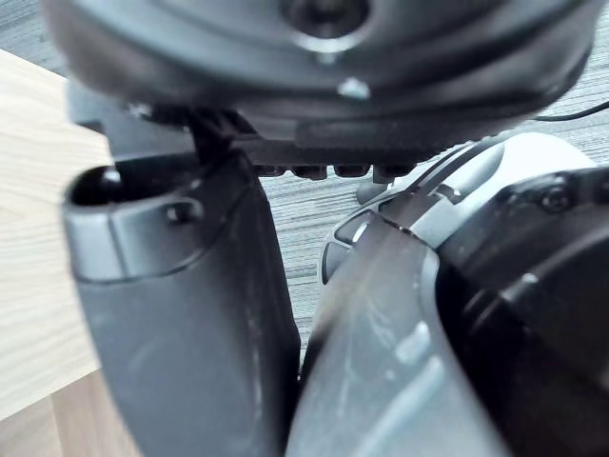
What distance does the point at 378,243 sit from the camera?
97 mm

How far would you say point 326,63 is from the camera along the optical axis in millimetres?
47

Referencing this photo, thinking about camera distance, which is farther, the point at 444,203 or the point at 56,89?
the point at 56,89

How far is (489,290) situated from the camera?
64 millimetres

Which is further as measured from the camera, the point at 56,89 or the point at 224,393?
the point at 56,89

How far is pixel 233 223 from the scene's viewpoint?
0.183ft

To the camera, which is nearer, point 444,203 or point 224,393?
point 224,393

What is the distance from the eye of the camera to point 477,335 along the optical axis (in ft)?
0.207

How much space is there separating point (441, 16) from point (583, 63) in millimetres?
38

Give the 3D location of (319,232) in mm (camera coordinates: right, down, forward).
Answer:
(20, 0, 661)

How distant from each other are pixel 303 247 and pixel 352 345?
23.93 inches

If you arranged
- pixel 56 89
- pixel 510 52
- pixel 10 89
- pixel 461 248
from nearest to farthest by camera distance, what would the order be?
1. pixel 510 52
2. pixel 461 248
3. pixel 10 89
4. pixel 56 89

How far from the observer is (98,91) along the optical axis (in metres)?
0.051

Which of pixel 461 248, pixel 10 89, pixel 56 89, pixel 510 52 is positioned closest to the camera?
pixel 510 52

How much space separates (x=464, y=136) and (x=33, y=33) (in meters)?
1.223

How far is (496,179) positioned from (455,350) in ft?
0.195

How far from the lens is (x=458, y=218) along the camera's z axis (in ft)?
0.284

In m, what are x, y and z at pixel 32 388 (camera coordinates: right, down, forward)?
(-0.333, 0.187, 0.336)

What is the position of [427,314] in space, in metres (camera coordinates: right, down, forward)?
(0.025, 0.018, 0.062)

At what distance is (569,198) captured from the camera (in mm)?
60

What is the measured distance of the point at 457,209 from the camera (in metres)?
0.089

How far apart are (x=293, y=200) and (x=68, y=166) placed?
40.4cm

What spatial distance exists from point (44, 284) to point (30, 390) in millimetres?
128
